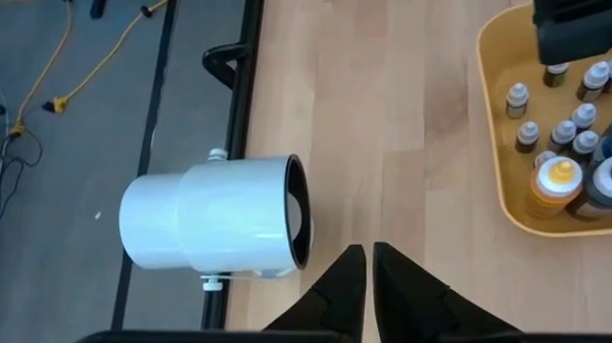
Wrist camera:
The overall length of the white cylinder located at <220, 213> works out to 17.4 cm.
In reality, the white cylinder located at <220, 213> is 10.4 cm wide.
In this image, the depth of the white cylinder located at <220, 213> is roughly 29.0 cm.
